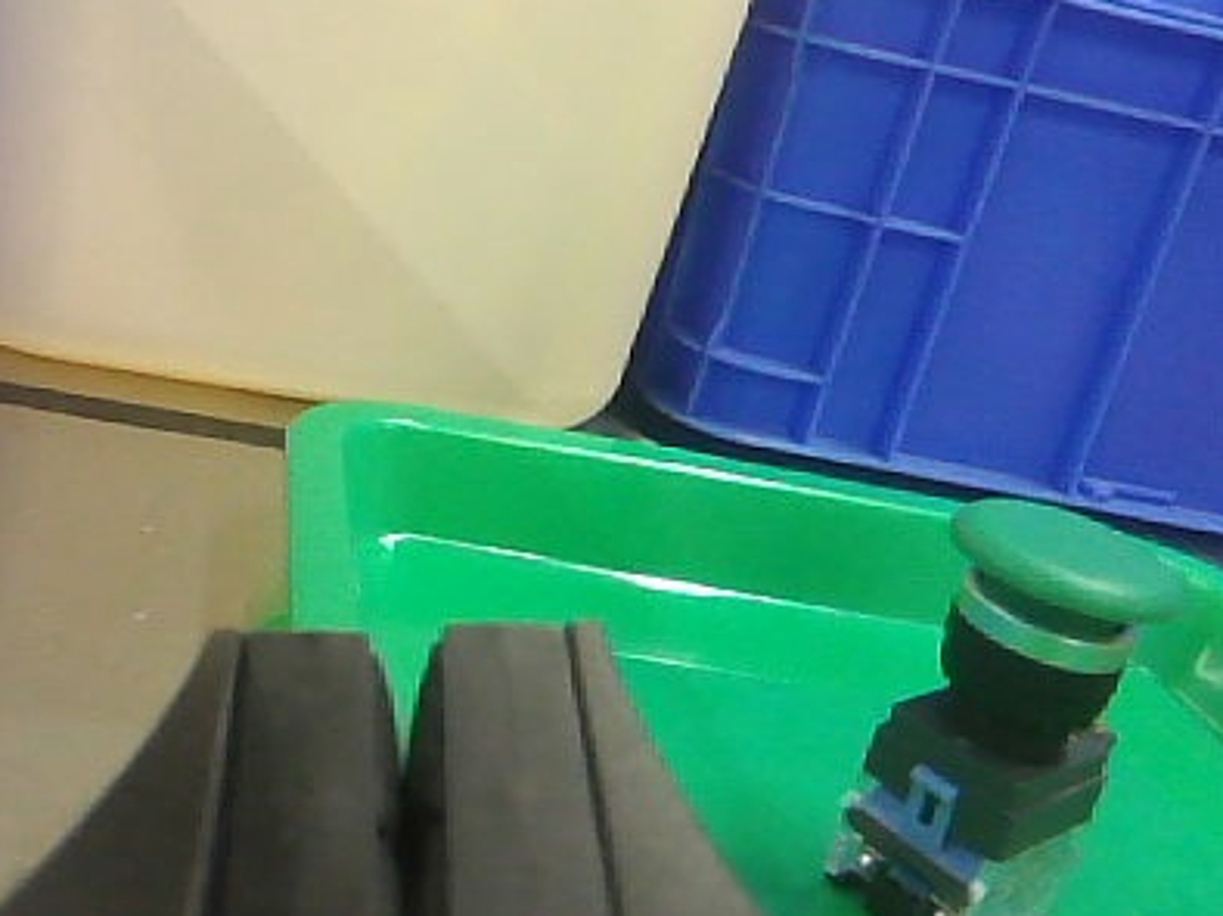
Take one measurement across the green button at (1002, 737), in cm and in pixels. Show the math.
Actual span ≈ 3.6 cm
Opposite edges: (905, 699), (1107, 779)
Span in pixels = √((1107 - 905)² + (779 - 699)²) = 217 px
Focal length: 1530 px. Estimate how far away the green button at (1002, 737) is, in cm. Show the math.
Depth = focal length · actual span / span in pixels = 1530 · 3.6 / 217 = 25.4 cm
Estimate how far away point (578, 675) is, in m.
0.101
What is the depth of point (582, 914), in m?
0.078
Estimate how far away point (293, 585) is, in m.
0.291
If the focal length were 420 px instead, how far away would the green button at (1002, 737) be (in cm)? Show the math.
Depth = focal length · actual span / span in pixels = 420 · 3.6 / 217 = 7.0 cm
